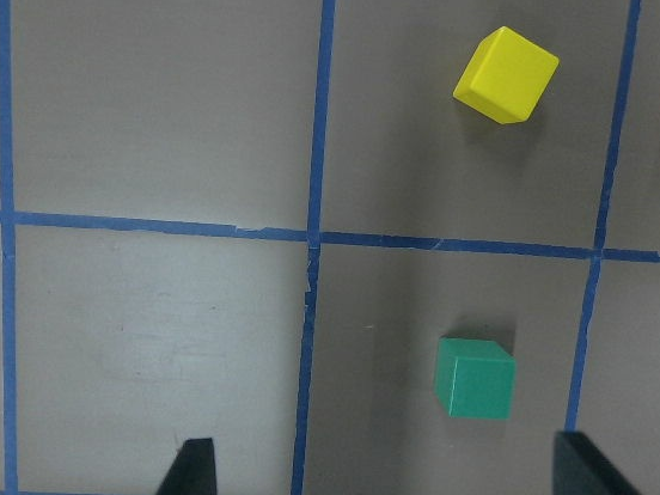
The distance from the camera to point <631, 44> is 44.2 centimetres.
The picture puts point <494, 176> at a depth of 45.2 centimetres.
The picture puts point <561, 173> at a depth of 45.5 centimetres.
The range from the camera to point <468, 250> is 46.1 centimetres.
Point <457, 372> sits 42.7 centimetres from the camera.
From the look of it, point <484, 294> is 46.7 centimetres from the camera.
